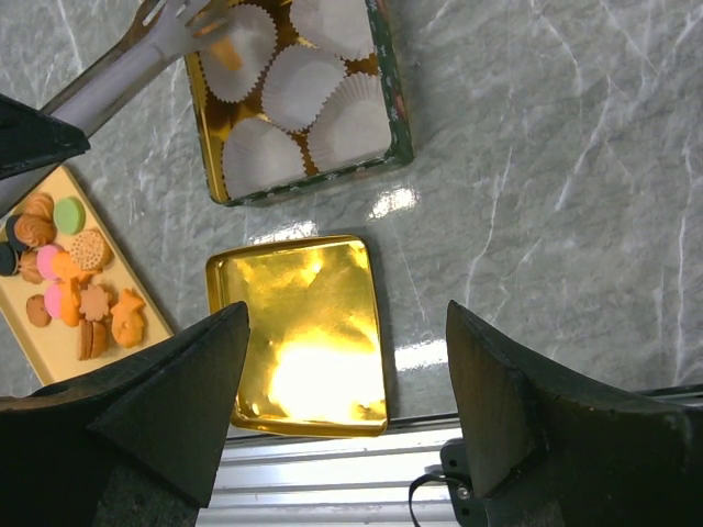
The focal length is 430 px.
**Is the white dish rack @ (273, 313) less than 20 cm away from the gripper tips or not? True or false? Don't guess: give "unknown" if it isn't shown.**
unknown

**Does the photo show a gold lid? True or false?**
True

